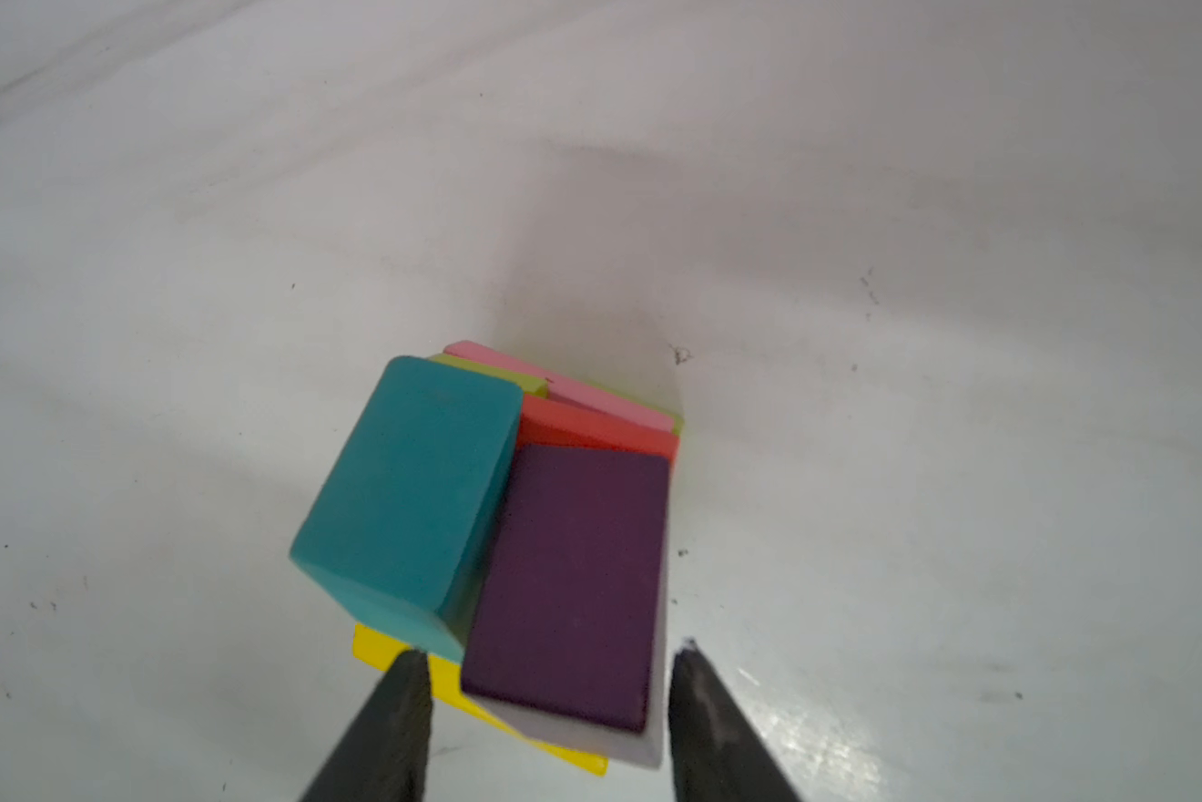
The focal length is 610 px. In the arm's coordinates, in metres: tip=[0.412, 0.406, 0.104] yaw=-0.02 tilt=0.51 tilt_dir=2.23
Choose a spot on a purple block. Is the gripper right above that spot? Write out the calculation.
Purple block: pixel (563, 635)
Where the gripper would land: (538, 685)
Offset right in the picture ≈ 0.003 m
Offset up in the picture ≈ 0.006 m
Picture right, in the arm's axes = (cos(yaw), sin(yaw)) = (cos(-0.02), sin(-0.02)) = (1.000, -0.020)
Picture up, in the arm's axes = (-sin(yaw), cos(yaw)) = (0.020, 1.000)
Move = offset right * picture right + offset up * picture up = 0.003 * (1.000, -0.020) + 0.006 * (0.020, 1.000) = (0.003, 0.006) m
Goal = tip + move = (0.412, 0.406) + (0.003, 0.006) = (0.415, 0.412) m
Length of the move = sqrt(0.003^2 + 0.006^2) = 0.007 m
Lined up (within 0.02 m)? 0.007 < 0.02, so yes
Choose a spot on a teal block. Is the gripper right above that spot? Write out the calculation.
Teal block: pixel (399, 521)
Where the gripper would land: (538, 685)
Offset right in the picture ≈ -0.026 m
Offset up in the picture ≈ 0.019 m
Picture right, in the arm's axes = (cos(yaw), sin(yaw)) = (cos(-0.02), sin(-0.02)) = (1.000, -0.020)
Picture up, in the arm's axes = (-sin(yaw), cos(yaw)) = (0.020, 1.000)
Move = offset right * picture right + offset up * picture up = -0.026 * (1.000, -0.020) + 0.019 * (0.020, 1.000) = (-0.026, 0.020) m
Goal = tip + move = (0.412, 0.406) + (-0.026, 0.020) = (0.386, 0.426) m
Length of the move = sqrt((-0.026)^2 + 0.020^2) = 0.033 m
Lined up (within 0.02 m)? 0.033 >= 0.02, so no
